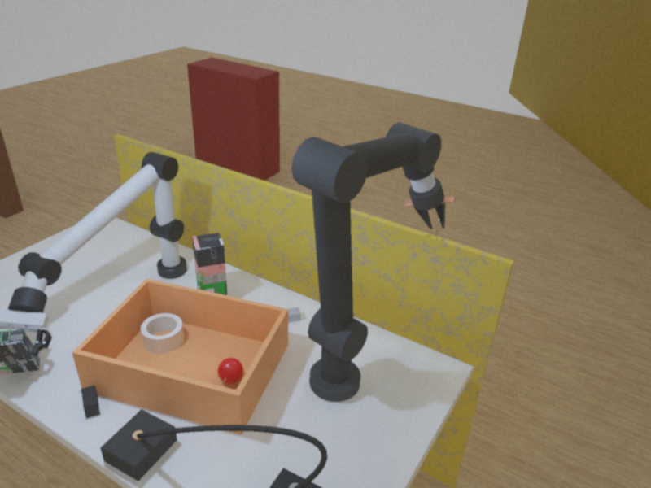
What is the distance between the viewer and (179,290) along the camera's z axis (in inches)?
56.74

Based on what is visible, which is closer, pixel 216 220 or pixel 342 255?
pixel 342 255

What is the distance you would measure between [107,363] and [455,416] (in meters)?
1.011

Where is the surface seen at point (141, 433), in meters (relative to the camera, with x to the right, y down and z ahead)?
(-0.366, 0.378, 1.106)

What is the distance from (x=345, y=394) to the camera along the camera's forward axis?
1.277 m

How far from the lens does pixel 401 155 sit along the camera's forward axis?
116.5 cm

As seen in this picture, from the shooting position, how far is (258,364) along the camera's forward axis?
4.016 ft

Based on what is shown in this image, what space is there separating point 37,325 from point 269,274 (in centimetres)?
73.7

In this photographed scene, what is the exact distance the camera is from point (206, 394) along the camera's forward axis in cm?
116.5

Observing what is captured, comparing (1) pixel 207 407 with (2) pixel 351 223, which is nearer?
(1) pixel 207 407

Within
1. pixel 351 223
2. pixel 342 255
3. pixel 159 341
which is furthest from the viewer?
pixel 351 223

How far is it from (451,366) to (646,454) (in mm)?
1074

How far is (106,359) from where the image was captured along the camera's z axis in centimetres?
121.1

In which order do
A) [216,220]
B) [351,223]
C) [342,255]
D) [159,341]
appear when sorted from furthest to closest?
1. [216,220]
2. [351,223]
3. [159,341]
4. [342,255]

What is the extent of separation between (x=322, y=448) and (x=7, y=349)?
773 mm

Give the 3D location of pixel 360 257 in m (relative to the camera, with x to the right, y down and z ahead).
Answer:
(0.102, 0.039, 1.593)

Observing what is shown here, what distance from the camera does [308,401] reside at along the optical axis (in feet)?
4.220

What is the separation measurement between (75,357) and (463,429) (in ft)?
3.641

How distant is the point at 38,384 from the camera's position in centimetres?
130.0

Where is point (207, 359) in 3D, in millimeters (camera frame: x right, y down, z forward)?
(-296, 290, 1384)

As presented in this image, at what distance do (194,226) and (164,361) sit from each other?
0.670m

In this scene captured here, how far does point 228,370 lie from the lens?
1.284 metres

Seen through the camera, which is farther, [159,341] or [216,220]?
[216,220]
